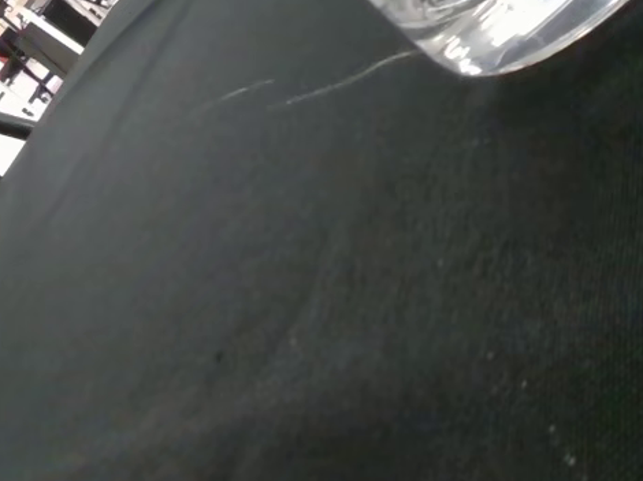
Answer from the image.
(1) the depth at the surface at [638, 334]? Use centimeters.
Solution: 10.0 cm
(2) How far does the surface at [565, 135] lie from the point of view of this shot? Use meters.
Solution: 0.132 m
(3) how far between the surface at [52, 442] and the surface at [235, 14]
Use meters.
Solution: 0.205 m
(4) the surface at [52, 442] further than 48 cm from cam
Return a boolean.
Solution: false
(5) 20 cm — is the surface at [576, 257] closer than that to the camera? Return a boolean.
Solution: true
